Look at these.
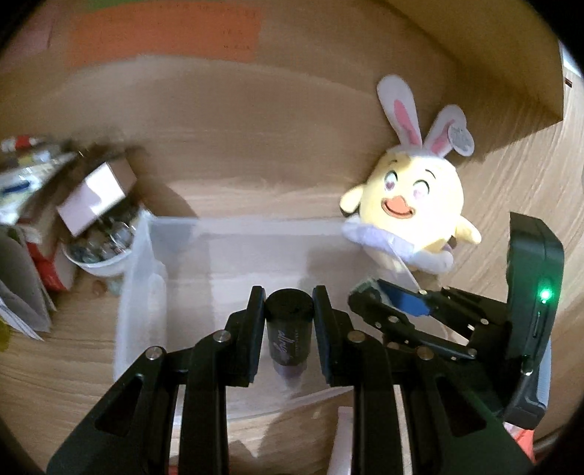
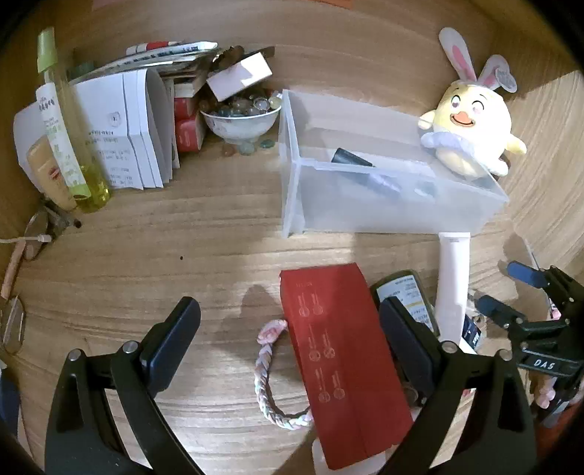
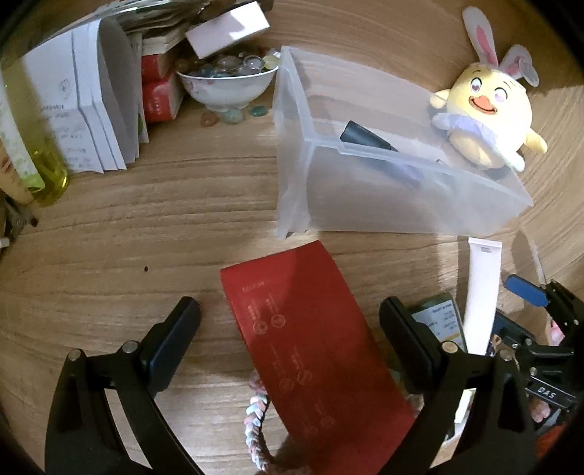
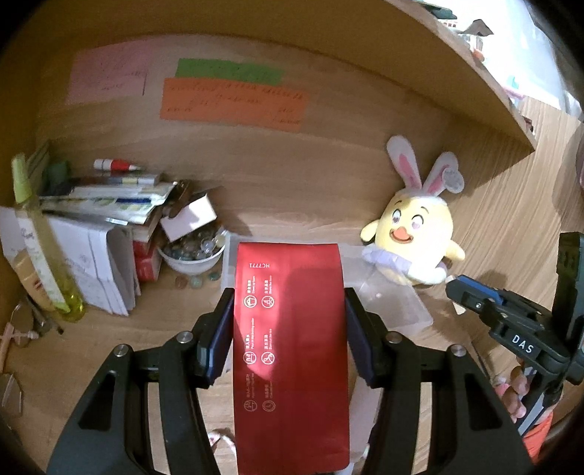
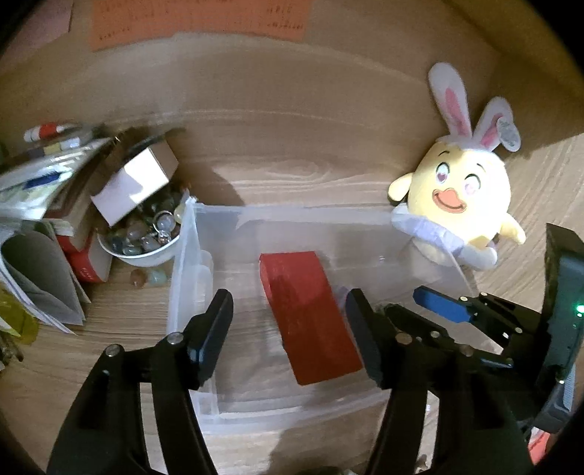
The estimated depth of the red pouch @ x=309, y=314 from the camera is 17.4 centimetres.
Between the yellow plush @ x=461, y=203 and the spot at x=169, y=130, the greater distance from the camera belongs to the yellow plush @ x=461, y=203.
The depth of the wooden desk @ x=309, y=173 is 28.2 centimetres.
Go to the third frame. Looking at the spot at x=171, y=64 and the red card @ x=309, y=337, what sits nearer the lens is the red card @ x=309, y=337.
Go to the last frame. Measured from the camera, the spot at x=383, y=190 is 33.7 centimetres away.
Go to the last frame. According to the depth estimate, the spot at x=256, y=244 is 21.7 centimetres from the camera.
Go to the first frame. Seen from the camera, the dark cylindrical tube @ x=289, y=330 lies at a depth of 10.6 centimetres.
